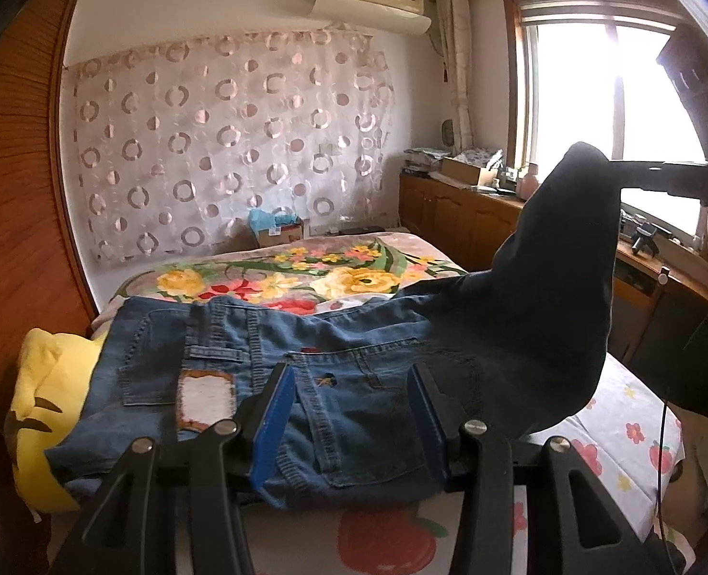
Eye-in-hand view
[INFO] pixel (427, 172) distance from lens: 1.99 meters
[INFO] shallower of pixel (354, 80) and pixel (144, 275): pixel (144, 275)
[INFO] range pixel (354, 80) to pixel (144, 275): 1.80 meters
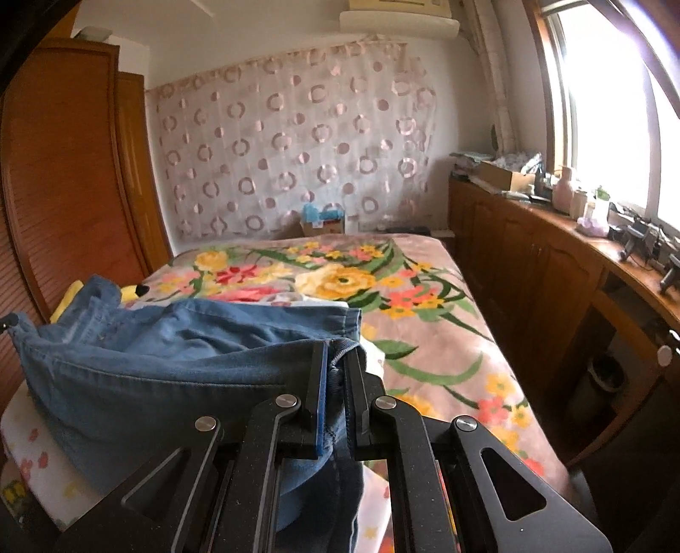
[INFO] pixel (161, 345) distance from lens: 0.32 meters
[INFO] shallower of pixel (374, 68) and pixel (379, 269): pixel (379, 269)
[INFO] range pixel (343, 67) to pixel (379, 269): 1.56 meters
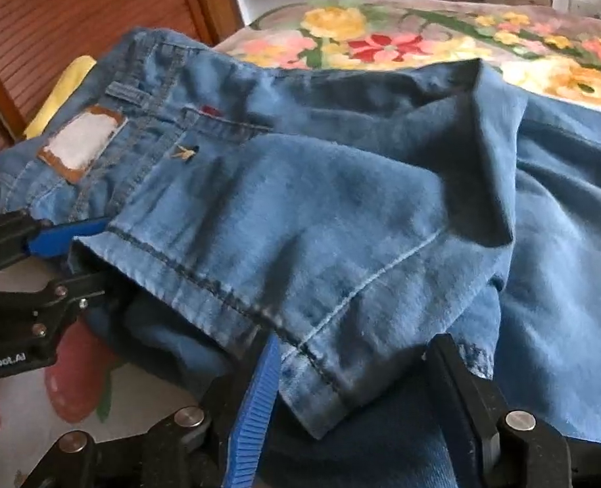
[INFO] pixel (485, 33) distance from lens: 0.90 meters
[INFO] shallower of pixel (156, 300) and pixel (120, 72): pixel (156, 300)
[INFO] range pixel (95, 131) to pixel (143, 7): 0.89 meters
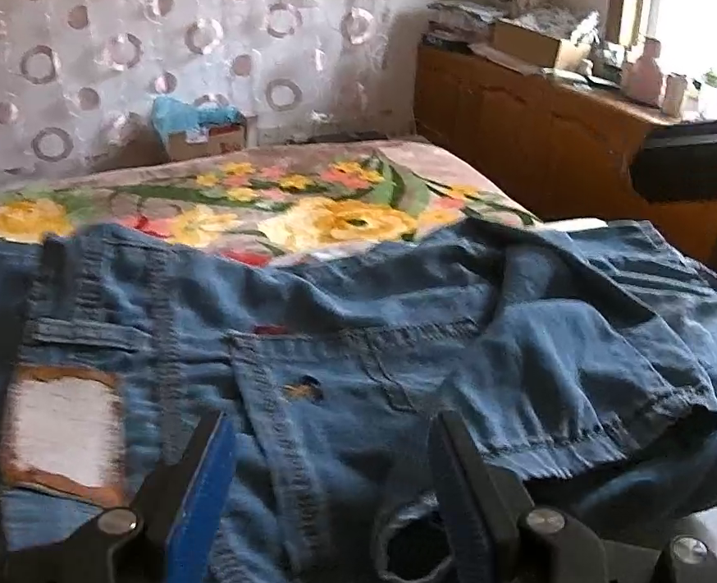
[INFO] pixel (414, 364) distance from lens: 0.26 meters
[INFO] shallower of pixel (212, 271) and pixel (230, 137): pixel (212, 271)
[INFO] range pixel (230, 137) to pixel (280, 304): 1.60 meters
